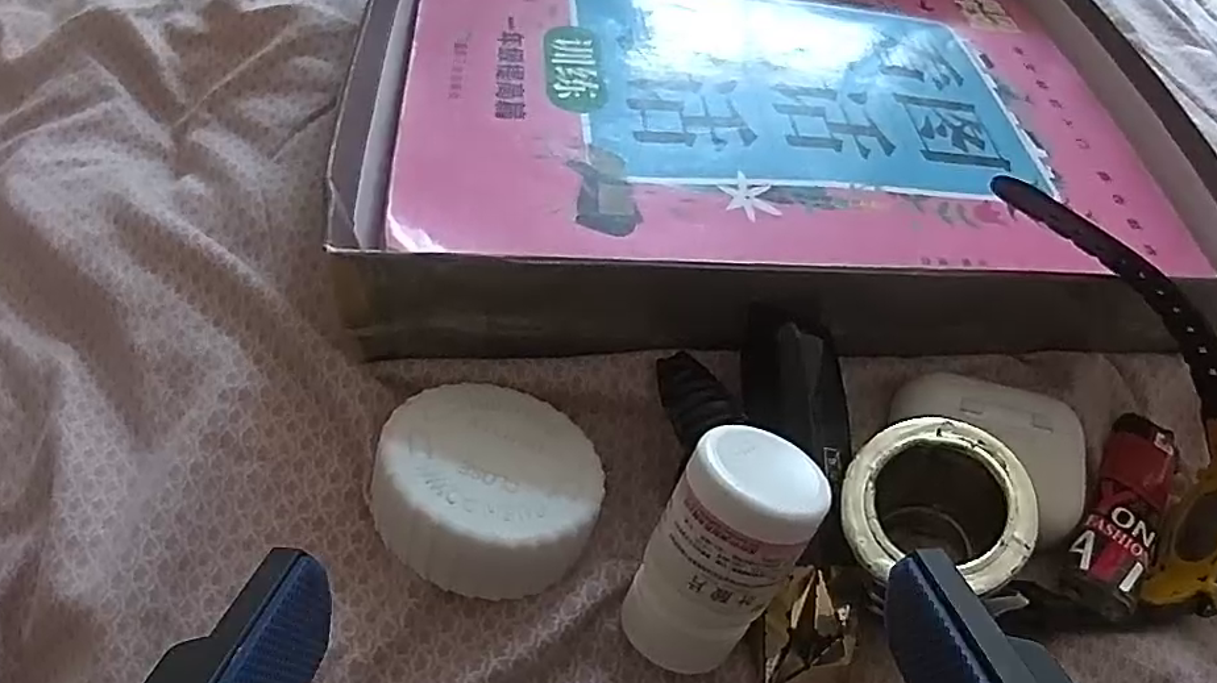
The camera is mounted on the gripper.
### Judging by the image, which way, down or up, should the pink book go to reach the shallow grey box @ [405, 300]?
down

### Is the white pill bottle too wide for the jaws at an opening of 58 mm?
no

### Is the white round lid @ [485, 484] sitting left or right of the white pill bottle in the photo?
left

### Picture-wise, does getting the pink book to the white round lid require moving it down or up?
down

